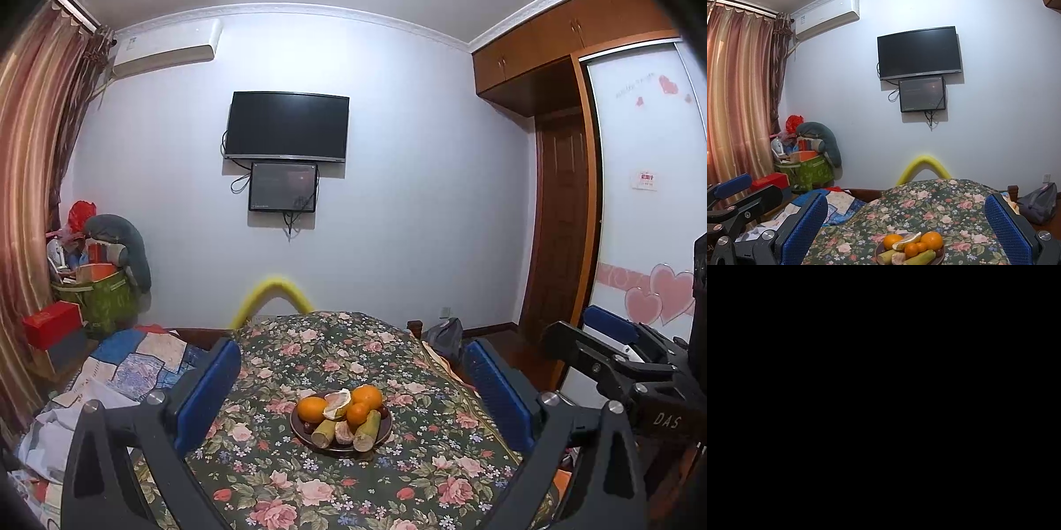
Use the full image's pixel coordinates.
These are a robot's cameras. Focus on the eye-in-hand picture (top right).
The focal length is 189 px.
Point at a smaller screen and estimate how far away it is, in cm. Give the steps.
Location: (922, 94)
Edge pixels: (899, 96), (944, 92)
Size in pixels = sqrt((944 - 899)^2 + (96 - 92)^2) = 45 px
Physical size ≈ 38.9 cm
Distance from the camera = focal length * physical size / size in pixels = 189 * 38.9 / 45 = 163.4 cm
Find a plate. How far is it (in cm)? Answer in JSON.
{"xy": [938, 264], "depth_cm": 40.2}
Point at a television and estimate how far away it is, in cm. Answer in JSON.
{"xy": [920, 52], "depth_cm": 151.4}
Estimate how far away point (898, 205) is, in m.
0.816
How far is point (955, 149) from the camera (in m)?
1.662
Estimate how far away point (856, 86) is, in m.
1.780
